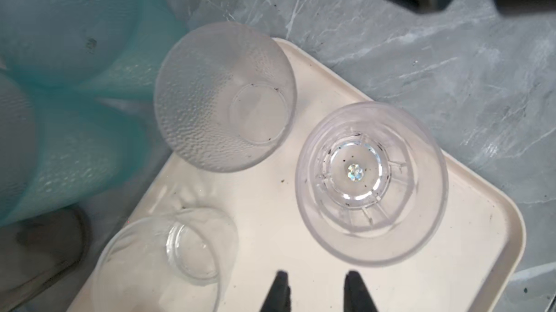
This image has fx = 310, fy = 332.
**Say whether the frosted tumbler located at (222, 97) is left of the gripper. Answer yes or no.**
Yes.

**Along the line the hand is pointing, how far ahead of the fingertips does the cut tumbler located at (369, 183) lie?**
About 14.2 cm.

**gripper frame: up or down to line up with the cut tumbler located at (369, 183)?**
Down.

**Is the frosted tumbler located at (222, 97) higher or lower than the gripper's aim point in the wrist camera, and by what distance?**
Up 2.1 cm.

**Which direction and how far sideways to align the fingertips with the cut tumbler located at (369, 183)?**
Right 4.5 cm.

